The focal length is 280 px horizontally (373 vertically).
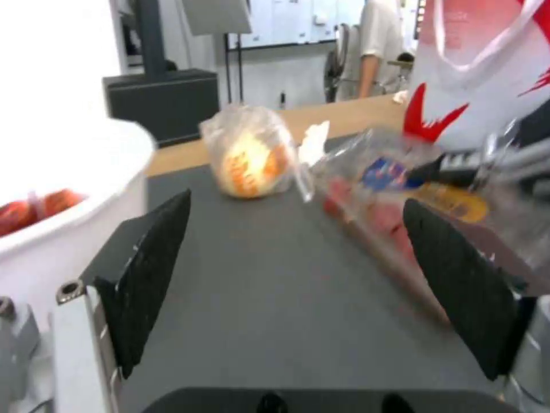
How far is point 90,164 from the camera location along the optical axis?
242 millimetres

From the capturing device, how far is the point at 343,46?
2139 millimetres

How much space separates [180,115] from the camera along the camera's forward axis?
0.513 metres

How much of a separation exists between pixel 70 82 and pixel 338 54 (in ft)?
6.495

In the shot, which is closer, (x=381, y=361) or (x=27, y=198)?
(x=381, y=361)

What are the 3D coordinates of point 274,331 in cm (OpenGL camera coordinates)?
(0.0, -6.6, -19.7)

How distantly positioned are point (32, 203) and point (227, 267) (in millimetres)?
166

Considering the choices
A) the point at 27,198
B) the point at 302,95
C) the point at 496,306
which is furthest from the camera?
the point at 302,95

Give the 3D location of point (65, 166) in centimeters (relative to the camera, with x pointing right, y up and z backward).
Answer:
(-18.7, 2.7, -24.6)

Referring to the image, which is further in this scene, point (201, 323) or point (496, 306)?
point (201, 323)

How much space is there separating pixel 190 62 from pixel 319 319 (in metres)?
2.747

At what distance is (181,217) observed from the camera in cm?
11.8

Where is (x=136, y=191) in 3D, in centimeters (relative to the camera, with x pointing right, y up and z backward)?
(-9.1, 0.8, -18.4)

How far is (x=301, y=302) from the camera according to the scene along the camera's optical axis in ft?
0.716

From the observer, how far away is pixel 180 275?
245mm

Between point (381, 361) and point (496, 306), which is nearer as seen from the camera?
point (496, 306)

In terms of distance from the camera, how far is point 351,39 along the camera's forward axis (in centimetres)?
210.4

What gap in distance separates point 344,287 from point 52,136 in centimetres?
27.6

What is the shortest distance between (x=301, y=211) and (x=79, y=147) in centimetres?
22.3

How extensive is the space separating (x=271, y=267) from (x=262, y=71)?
9.660 feet

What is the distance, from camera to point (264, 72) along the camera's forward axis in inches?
117.48

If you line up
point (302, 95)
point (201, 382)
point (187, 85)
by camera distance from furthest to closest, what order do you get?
point (302, 95)
point (187, 85)
point (201, 382)

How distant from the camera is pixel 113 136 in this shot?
0.768 ft
